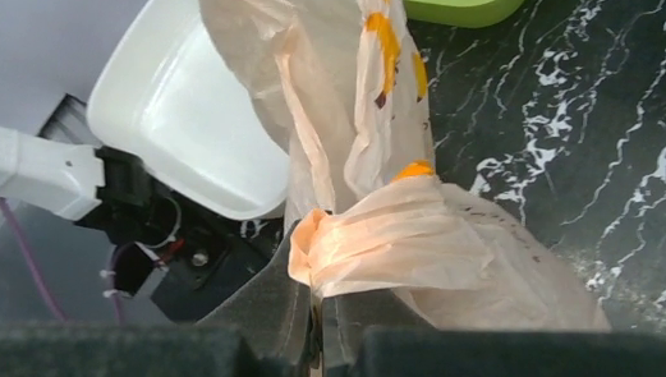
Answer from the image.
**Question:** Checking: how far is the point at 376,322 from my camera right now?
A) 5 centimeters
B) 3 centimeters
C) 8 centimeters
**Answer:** C

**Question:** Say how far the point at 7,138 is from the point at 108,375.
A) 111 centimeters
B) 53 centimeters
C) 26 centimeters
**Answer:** B

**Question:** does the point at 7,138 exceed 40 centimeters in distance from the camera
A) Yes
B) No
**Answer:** A

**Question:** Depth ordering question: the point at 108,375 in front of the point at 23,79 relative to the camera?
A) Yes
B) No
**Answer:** A

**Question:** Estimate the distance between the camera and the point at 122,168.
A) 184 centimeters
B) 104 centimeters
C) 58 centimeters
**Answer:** C

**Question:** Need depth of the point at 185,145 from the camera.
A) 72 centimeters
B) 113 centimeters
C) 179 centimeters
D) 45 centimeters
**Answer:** A

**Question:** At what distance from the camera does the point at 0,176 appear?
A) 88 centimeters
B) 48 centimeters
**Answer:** B

